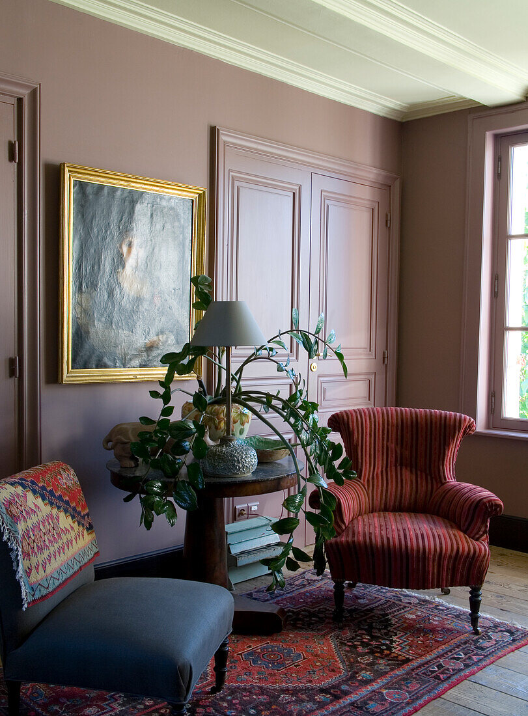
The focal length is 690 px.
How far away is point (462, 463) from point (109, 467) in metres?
2.42

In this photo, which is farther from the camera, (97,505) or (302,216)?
(302,216)

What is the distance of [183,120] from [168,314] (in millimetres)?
965

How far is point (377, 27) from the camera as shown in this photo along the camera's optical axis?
3.13 m

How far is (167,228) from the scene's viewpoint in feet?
11.1

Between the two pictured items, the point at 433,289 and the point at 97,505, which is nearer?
the point at 97,505

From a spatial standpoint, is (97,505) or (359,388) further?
(359,388)

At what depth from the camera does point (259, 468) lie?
2.86 metres

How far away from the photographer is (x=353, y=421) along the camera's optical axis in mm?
3391

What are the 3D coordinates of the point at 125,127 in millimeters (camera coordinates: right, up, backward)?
(-637, 1065, -3207)

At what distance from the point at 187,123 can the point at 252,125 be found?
1.45ft

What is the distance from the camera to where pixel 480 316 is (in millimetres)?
4258

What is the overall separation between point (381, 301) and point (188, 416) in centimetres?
216

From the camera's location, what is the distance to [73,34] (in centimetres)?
300

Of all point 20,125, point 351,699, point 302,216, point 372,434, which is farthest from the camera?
point 302,216

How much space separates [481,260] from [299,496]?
2.51m

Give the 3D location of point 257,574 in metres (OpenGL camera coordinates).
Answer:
(-0.03, -1.12, -3.59)

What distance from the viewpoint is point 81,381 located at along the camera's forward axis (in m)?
3.06

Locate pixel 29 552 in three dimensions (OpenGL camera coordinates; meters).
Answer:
(-0.68, -0.57, -2.02)

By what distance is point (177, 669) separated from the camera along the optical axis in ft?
6.10

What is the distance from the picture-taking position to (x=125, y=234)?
3.20 meters

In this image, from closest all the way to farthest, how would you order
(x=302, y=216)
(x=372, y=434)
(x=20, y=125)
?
(x=20, y=125), (x=372, y=434), (x=302, y=216)

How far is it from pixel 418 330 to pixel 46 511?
121 inches
